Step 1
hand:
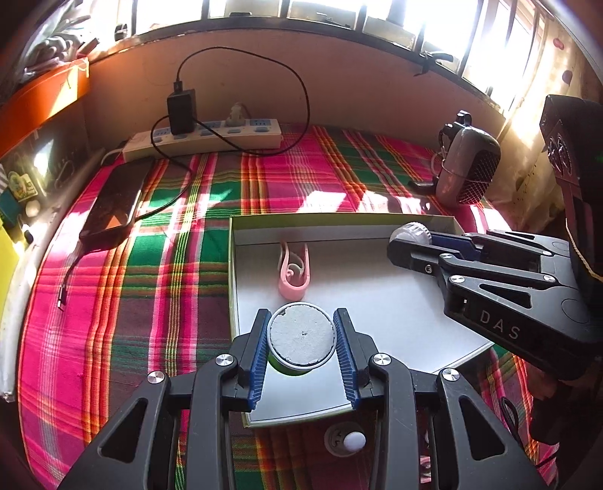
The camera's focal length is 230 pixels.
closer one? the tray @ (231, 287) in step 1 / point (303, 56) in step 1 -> The tray @ (231, 287) in step 1
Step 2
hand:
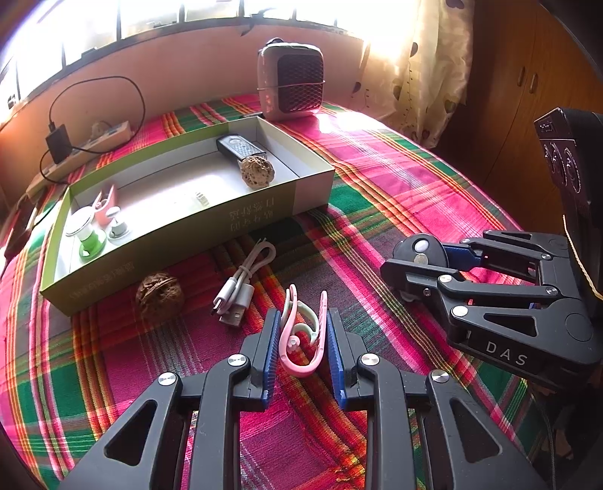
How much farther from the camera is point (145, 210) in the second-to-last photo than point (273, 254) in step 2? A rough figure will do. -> 0.06 m
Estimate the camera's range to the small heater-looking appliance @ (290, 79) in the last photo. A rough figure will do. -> Roughly 0.27 m
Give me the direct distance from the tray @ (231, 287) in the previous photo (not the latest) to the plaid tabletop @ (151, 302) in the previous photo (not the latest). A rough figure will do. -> Roughly 0.08 m
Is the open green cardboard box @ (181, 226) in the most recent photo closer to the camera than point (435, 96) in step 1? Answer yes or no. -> Yes
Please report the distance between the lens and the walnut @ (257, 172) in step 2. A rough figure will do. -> Roughly 0.18 m
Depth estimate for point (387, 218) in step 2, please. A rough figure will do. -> Roughly 0.19 m
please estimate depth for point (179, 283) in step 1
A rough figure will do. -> Roughly 0.17 m
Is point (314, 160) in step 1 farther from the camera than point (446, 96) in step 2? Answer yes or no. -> No
